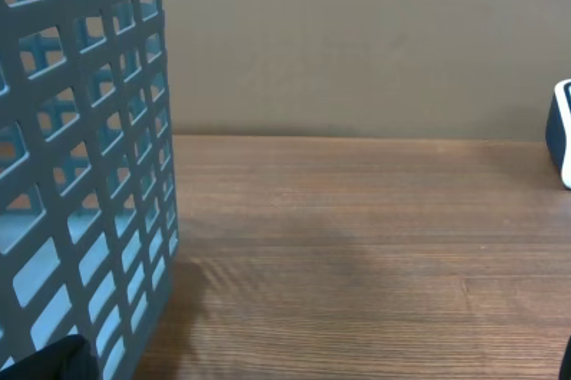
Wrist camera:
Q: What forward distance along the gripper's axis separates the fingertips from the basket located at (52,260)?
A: Measured along the approach axis, the fingertips are short of the basket located at (52,260) by 0.079 meters.
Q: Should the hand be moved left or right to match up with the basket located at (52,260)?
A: To bring the tool in line with the basket located at (52,260), nudge it left.
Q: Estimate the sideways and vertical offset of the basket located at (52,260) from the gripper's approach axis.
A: The in-plane displacement from the gripper axis to the basket located at (52,260) amounts to 0.107 meters to the left and 0.030 meters down.
